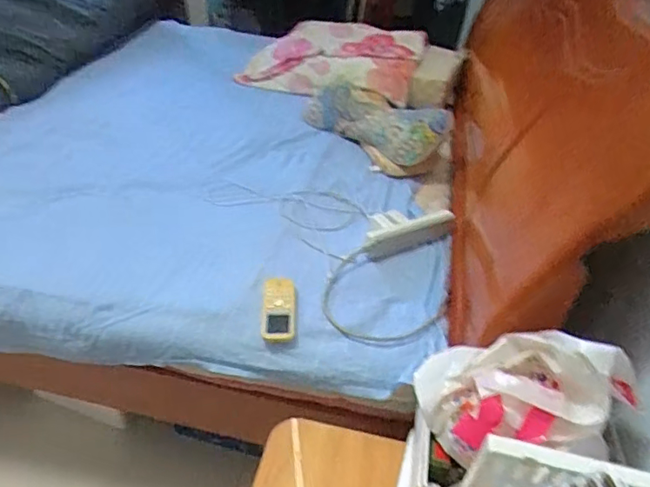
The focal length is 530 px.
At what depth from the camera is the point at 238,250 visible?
112.7 cm

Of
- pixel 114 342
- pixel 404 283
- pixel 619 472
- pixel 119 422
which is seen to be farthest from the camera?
pixel 119 422

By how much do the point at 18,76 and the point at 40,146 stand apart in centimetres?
51.4

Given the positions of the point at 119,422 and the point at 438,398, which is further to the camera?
the point at 119,422

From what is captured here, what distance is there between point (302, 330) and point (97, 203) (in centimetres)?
60.3

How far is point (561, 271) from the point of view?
0.642m

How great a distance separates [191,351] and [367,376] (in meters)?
0.290

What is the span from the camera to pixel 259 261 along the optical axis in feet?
3.509

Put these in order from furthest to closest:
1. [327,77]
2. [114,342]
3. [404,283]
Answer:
[327,77] > [404,283] > [114,342]

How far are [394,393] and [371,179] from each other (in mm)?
580

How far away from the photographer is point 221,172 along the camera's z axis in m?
1.220

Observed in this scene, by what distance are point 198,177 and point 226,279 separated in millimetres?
316

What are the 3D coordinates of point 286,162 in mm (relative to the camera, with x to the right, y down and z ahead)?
(-95, -203, 1307)

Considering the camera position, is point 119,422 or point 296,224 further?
point 119,422

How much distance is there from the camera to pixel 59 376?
0.989 metres

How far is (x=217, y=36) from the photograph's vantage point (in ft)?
6.004

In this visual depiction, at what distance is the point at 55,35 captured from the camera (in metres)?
1.655

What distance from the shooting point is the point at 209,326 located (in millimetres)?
884

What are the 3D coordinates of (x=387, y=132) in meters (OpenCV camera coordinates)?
(0.155, -0.275, 1.301)

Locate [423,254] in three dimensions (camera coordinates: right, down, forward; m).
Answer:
(0.198, 0.022, 1.059)

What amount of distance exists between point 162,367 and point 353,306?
349 millimetres

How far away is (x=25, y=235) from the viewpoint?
4.040 feet

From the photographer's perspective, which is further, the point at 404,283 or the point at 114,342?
the point at 404,283
